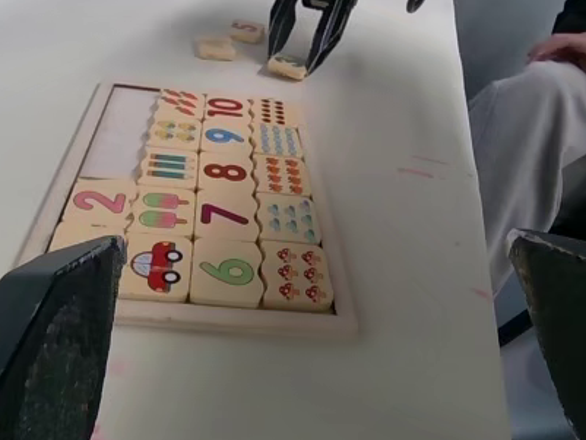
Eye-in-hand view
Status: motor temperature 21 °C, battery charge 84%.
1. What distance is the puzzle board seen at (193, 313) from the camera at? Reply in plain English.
The puzzle board seen at (193, 313) lies at roughly 20.7 cm from the camera.
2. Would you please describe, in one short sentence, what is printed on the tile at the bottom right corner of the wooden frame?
It is printed with small red mushrooms.
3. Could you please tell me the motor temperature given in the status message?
21 °C
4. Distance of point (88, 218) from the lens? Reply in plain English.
From where the picture was taken, point (88, 218) is about 23.4 cm away.
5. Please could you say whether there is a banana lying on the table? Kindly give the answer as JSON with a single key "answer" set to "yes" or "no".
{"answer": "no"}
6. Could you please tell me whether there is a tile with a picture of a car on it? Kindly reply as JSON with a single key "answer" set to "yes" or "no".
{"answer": "yes"}
